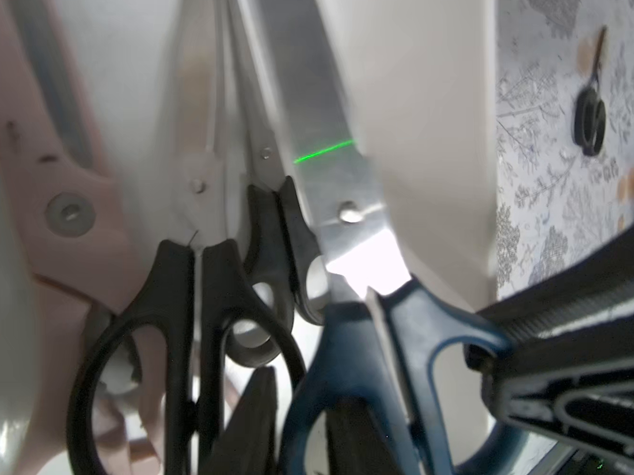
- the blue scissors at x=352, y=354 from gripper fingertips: 34 millimetres
